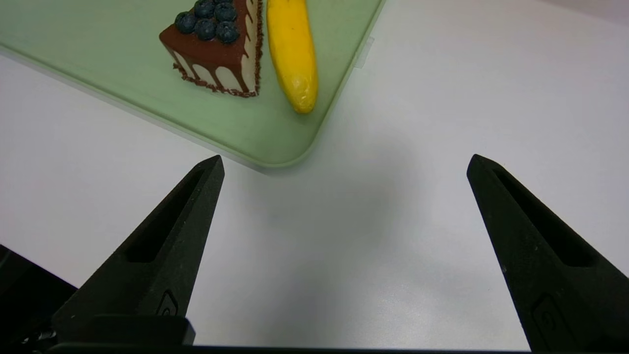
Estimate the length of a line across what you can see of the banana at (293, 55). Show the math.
True size ≈ 3.2 cm
Edge pixels: (272, 59), (315, 51)
Size in the image = √((315 − 272)² + (59 − 51)²) = 44 px
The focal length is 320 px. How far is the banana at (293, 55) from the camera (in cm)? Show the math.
Distance from the camera = focal length × true size ÷ size in the image = 320 × 3.2 ÷ 44 = 23.3 cm
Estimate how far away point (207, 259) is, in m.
0.24
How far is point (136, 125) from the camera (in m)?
0.27
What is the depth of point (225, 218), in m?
0.24
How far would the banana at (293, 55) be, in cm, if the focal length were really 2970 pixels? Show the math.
Distance from the camera = focal length × true size ÷ size in the image = 2970 × 3.2 ÷ 44 = 216.0 cm
